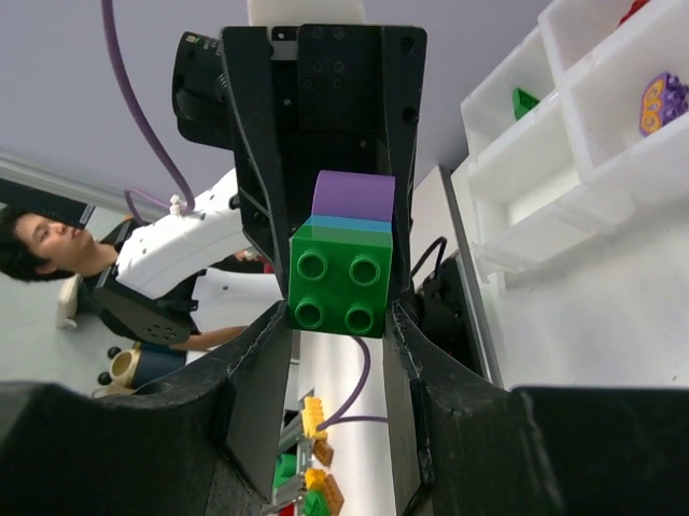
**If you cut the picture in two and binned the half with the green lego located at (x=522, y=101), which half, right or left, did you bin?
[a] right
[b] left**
a

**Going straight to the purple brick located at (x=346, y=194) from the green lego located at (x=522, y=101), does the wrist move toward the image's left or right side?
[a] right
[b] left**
b

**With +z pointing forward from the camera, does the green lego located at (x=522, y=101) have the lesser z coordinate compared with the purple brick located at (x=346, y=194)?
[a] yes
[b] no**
b

